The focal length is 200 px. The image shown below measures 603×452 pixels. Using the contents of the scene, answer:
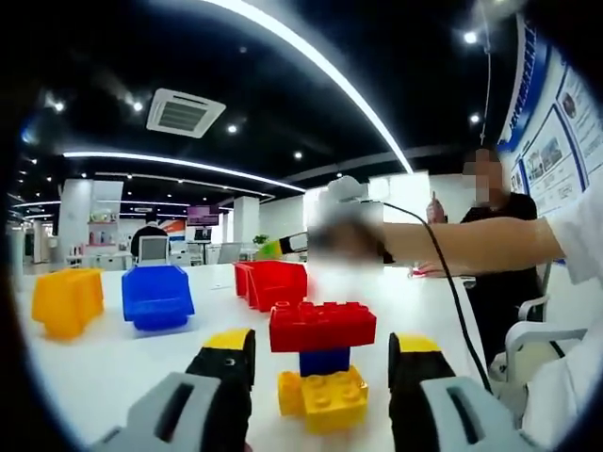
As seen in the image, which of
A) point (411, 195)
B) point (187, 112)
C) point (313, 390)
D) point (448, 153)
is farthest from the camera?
point (411, 195)

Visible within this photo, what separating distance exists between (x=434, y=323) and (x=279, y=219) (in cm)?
569.4

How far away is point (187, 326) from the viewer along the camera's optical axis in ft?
0.771

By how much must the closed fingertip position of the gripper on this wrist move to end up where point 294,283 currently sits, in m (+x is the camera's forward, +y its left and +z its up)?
(0.273, 0.039, -0.035)

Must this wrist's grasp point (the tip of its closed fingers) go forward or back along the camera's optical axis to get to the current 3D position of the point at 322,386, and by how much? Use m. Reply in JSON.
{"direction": "back", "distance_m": 0.031}

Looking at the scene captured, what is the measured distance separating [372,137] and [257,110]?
2130 millimetres

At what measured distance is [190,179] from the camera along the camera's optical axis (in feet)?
13.960

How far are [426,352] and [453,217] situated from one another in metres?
4.587

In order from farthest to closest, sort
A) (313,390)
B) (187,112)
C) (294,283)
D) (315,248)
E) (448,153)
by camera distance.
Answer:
(448,153) > (187,112) > (294,283) > (315,248) > (313,390)

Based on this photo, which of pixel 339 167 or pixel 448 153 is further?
pixel 339 167

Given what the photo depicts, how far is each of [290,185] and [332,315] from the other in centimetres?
537.0

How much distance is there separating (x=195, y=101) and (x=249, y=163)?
259.2 centimetres

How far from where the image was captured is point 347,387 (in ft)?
0.299

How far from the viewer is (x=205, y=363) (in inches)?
2.65

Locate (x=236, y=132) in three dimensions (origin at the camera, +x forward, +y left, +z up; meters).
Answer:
(2.808, 1.318, 1.856)

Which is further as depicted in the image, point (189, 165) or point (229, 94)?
point (189, 165)

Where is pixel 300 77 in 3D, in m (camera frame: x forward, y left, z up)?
(1.785, 0.179, 1.981)

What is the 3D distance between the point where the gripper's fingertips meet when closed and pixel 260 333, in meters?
0.158

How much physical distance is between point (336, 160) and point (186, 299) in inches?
178.72

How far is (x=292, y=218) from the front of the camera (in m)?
5.553

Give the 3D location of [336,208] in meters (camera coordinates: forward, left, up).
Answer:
(0.305, -0.034, 0.052)

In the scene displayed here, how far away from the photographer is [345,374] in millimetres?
103

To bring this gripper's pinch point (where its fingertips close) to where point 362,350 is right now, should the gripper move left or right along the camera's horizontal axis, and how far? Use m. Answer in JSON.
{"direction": "right", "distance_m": 0.057}

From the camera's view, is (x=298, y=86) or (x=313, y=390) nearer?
(x=313, y=390)

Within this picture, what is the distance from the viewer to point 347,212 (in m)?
0.300

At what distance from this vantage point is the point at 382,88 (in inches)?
73.28

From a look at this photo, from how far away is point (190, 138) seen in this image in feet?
8.553
